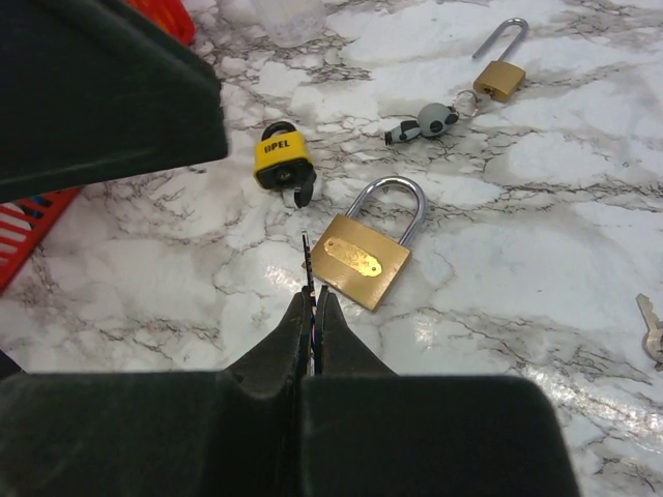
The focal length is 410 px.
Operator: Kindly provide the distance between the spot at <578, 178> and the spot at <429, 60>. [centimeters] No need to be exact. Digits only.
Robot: 17
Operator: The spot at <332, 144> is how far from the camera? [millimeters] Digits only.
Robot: 357
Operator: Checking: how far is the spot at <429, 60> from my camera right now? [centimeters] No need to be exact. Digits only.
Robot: 36
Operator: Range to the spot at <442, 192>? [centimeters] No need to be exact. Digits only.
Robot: 31
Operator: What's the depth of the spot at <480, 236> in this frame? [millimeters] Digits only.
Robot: 285
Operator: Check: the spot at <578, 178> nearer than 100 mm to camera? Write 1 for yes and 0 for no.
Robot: 0
